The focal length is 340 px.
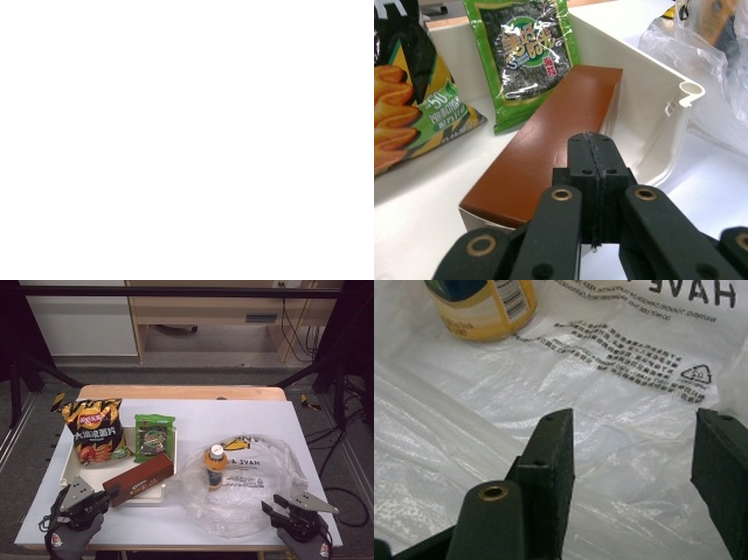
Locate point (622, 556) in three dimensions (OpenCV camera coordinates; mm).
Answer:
(23, 52, 127)

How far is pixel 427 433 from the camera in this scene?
181mm

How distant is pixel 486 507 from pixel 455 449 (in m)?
0.11

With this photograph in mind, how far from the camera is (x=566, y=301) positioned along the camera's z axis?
22.2cm

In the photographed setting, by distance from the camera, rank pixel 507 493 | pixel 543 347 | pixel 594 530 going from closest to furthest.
1. pixel 507 493
2. pixel 594 530
3. pixel 543 347

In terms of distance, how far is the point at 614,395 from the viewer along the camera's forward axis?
0.17 m

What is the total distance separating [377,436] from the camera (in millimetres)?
184

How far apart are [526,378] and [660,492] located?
9.5 centimetres

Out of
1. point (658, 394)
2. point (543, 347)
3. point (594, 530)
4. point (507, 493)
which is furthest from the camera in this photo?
point (543, 347)

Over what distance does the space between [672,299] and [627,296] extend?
2.9 cm

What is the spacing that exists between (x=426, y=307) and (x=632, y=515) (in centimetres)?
19.3

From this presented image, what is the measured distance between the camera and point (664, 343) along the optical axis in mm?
183

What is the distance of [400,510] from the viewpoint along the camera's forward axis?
6.21 inches

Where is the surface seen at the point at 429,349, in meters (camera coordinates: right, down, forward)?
(-0.080, -0.044, 0.219)

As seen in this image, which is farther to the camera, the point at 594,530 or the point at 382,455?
the point at 382,455

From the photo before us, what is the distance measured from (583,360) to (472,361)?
66 millimetres

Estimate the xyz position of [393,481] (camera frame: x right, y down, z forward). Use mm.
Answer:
(-76, 28, 168)

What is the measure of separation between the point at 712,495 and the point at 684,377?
9.5 centimetres

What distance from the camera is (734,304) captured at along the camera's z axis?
0.17m

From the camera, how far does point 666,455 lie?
0.14 meters

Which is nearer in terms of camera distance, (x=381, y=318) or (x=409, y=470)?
(x=409, y=470)

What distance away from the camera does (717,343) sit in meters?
0.17

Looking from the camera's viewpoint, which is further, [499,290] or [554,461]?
[499,290]
